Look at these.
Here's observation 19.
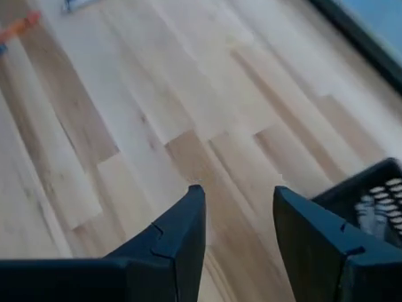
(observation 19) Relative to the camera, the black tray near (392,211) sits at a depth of 27.6 centimeters.
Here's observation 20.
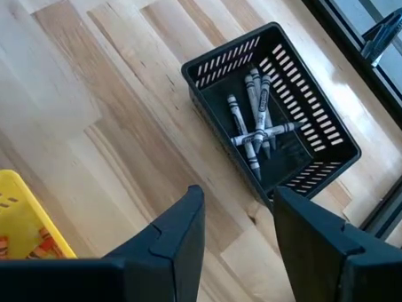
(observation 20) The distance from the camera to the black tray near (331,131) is 27.9 centimeters.
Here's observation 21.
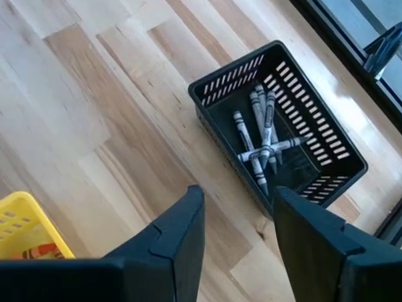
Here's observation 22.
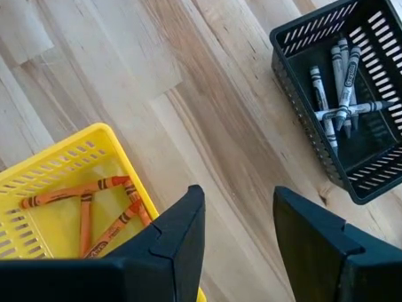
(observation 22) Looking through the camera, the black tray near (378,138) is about 27.4 centimeters away.
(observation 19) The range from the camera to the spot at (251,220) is 29.4 centimeters.
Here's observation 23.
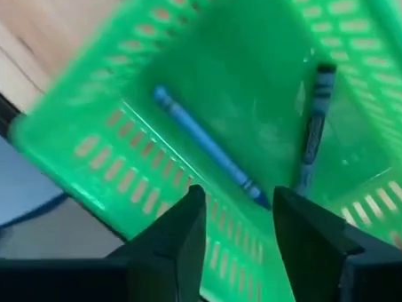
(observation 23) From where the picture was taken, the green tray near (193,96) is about 14.3 centimeters away.
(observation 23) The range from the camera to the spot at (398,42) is 7.2 centimeters.
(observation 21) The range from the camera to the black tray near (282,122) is 31.5 centimeters.
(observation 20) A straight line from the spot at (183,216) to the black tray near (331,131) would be 24.4 centimeters long.
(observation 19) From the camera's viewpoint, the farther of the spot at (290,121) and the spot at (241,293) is the spot at (290,121).
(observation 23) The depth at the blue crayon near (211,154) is 15.5 centimeters.
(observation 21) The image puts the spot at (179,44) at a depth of 31.5 centimeters.
